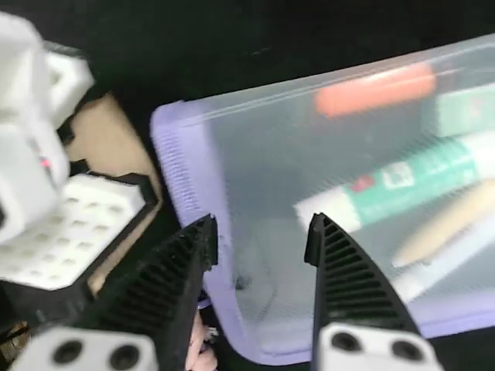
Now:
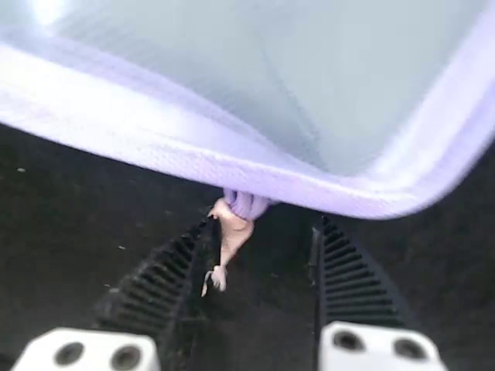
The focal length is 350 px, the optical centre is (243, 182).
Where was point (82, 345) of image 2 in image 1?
on the gripper
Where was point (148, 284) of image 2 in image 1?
on the gripper
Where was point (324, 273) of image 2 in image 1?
on the gripper
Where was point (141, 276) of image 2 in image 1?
on the gripper
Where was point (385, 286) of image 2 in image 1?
on the gripper
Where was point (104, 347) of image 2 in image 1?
on the gripper
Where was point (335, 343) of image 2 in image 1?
on the gripper
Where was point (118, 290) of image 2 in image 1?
on the gripper
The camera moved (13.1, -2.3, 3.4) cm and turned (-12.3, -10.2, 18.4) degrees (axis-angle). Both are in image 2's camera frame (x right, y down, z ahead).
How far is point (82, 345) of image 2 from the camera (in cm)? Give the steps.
Match in image 1: it moves with the camera, so can't triangulate
Depth ≈ 7.5 cm
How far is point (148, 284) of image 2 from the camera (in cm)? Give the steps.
Match in image 1: it moves with the camera, so can't triangulate
Depth ≈ 9.7 cm
